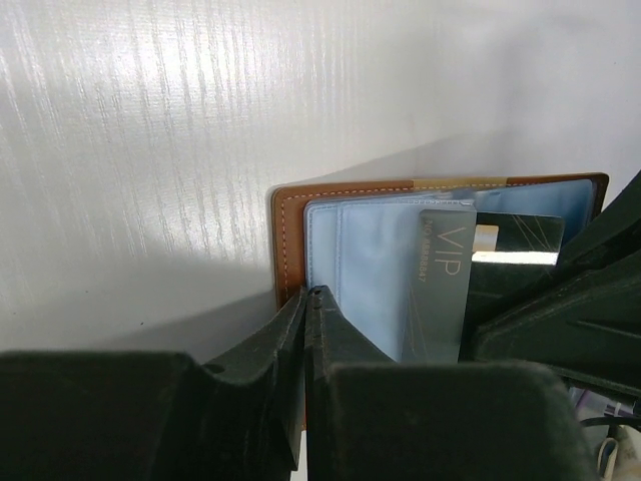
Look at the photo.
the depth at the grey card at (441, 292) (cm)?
15.8
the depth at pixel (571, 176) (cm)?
17.0
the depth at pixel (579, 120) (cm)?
32.9
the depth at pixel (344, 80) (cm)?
15.0
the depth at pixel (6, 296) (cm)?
9.4
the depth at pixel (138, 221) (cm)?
11.0
